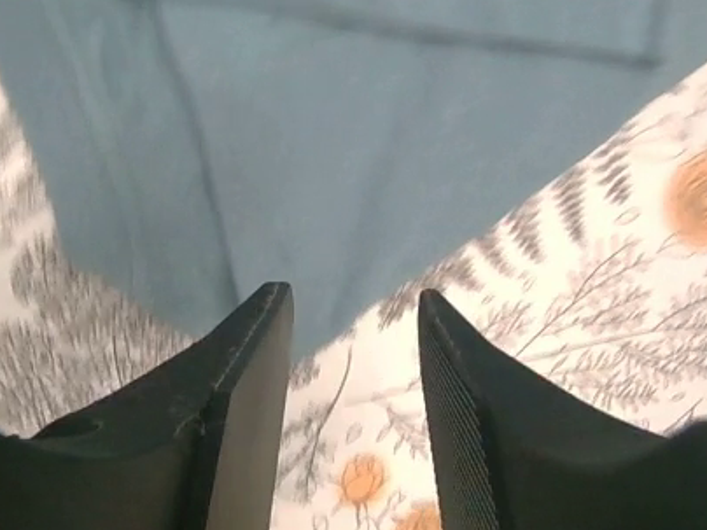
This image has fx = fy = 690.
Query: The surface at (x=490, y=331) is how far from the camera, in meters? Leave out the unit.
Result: 0.261
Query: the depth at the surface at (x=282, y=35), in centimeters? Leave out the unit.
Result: 21.3
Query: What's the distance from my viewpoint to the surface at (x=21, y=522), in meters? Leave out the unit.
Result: 0.042
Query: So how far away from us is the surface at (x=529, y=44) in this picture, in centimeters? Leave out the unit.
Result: 23.1
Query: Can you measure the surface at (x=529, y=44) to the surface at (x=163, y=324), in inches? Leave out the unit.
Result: 6.2
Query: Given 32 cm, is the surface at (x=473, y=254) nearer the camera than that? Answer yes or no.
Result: Yes.
